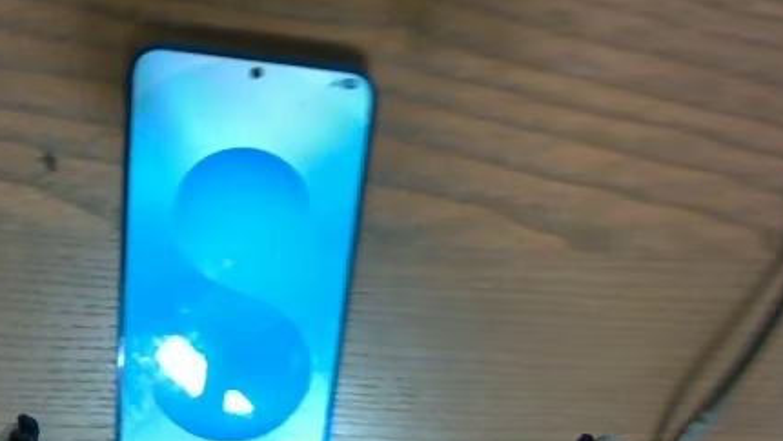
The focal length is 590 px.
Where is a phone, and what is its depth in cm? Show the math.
Position in the image: (246, 123)
Opposite edges: (122, 272), (347, 281)
Span in pixels = √((347 − 122)² + (281 − 272)²) = 225 px
True span ≈ 7.3 cm
Depth = focal length × true span / span in pixels = 590 × 7.3 / 225 = 19.1 cm
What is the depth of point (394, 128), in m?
0.20
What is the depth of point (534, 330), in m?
0.22
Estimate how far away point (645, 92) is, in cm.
20.2
